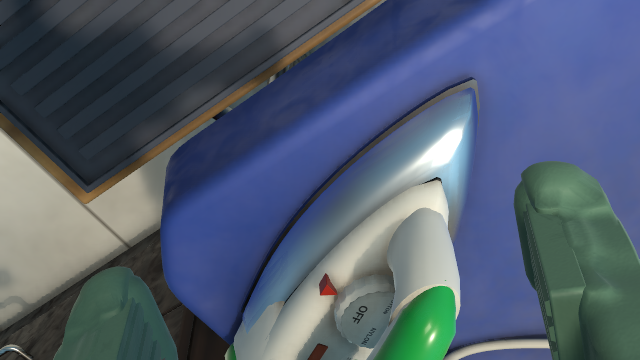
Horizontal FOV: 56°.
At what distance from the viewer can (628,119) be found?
356mm

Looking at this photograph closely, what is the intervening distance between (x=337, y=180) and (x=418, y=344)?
4.51 inches

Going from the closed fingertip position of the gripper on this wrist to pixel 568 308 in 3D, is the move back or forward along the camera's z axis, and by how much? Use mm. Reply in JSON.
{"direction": "back", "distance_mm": 42}

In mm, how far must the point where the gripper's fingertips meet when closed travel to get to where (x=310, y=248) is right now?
218

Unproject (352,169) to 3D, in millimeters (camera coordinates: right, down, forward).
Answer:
(19, -6, 347)

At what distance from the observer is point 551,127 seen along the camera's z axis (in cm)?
35.5

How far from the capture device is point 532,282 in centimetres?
12.6

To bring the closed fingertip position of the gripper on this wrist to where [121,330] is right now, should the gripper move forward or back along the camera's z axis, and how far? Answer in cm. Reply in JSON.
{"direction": "back", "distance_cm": 1.7}

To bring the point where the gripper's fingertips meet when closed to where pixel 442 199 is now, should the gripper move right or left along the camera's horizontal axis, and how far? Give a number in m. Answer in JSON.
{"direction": "right", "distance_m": 0.062}

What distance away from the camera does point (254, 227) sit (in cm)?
37.9

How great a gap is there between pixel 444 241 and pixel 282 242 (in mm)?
112

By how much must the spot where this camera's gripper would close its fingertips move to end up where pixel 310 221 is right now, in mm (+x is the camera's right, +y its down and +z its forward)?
(-9, 3, 221)

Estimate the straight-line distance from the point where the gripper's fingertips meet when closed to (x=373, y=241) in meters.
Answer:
0.193

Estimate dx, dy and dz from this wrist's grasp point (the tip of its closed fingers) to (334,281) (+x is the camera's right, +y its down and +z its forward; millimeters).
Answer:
(5, 35, 202)

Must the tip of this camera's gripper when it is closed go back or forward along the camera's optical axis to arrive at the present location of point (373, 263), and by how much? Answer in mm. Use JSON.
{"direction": "forward", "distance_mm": 193}

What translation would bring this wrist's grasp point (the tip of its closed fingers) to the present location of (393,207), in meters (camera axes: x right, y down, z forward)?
(0.036, -0.006, 0.191)

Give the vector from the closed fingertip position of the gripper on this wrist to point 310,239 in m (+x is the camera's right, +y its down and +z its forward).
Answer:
(-0.009, 0.014, 0.218)

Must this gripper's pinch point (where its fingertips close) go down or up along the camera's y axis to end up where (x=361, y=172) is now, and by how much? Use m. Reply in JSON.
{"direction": "up", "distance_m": 0.025}

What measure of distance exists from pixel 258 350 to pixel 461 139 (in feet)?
0.584

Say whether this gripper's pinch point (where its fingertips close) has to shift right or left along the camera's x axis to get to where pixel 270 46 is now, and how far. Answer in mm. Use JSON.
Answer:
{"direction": "left", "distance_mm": 29}
